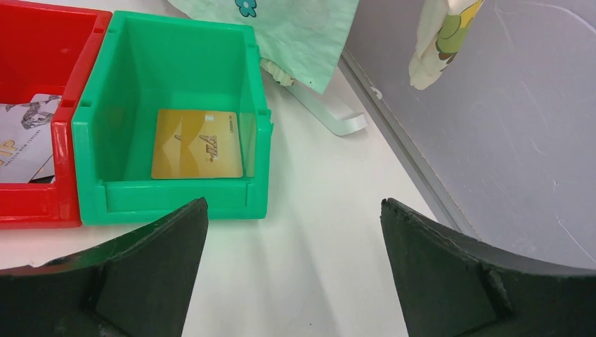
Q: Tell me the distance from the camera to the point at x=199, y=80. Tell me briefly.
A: Around 31.3 cm.
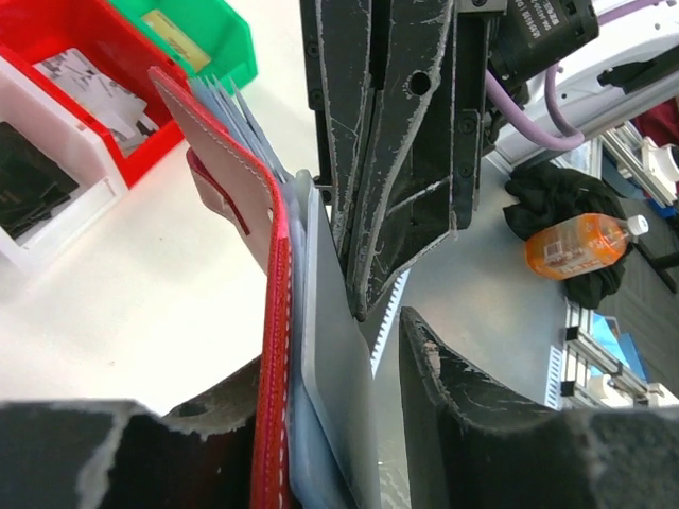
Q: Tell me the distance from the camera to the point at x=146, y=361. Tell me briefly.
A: Around 45.1 cm.
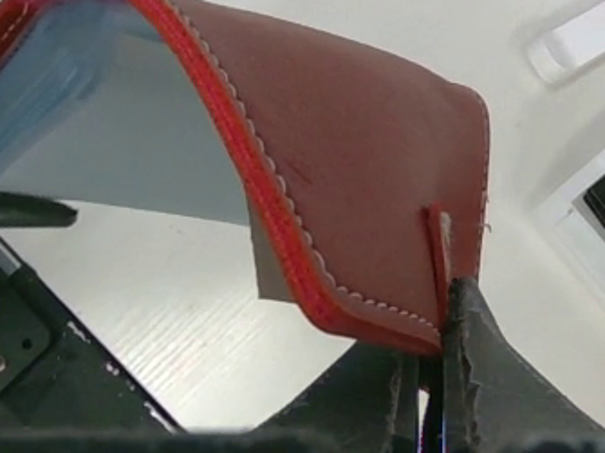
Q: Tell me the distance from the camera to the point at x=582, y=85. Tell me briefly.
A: Around 48.2 cm.
